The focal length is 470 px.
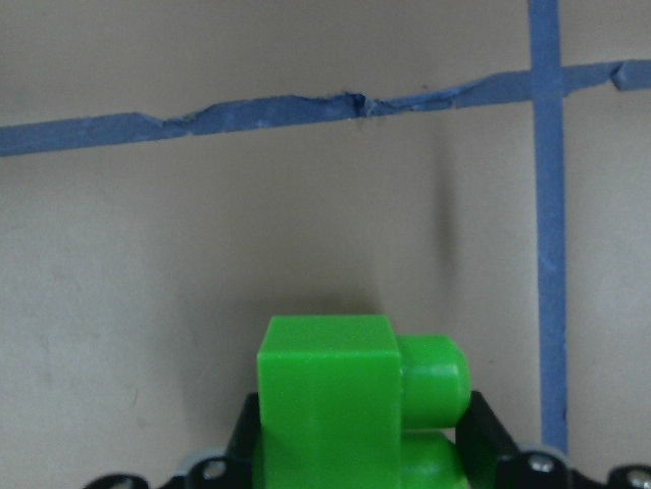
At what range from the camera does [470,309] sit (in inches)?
6.86

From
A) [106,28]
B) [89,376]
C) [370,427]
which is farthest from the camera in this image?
[89,376]

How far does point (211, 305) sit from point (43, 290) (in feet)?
0.206

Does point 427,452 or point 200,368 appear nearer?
point 427,452

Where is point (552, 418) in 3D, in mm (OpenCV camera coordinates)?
(87, 66, 181)

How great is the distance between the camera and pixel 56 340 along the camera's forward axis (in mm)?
179

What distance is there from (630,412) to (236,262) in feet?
0.524

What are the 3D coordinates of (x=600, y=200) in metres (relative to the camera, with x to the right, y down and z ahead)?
(0.097, -0.016, 0.167)

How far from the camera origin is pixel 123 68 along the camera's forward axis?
0.163 meters

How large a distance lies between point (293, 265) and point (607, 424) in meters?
0.135

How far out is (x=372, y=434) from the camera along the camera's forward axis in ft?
0.429

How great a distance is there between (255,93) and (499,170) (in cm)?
8.9

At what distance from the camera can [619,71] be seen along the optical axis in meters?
0.160

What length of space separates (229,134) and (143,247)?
0.170 ft

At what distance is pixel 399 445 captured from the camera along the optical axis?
0.431 ft

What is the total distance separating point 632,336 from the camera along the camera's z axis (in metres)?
0.175

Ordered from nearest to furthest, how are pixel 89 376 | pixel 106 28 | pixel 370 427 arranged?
pixel 370 427 → pixel 106 28 → pixel 89 376

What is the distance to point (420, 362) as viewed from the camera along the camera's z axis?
140mm

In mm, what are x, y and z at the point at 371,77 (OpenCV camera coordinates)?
(16, -57, 162)

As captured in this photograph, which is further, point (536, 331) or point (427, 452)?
point (536, 331)

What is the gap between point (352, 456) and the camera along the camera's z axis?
131 mm

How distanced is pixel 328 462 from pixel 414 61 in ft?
0.424
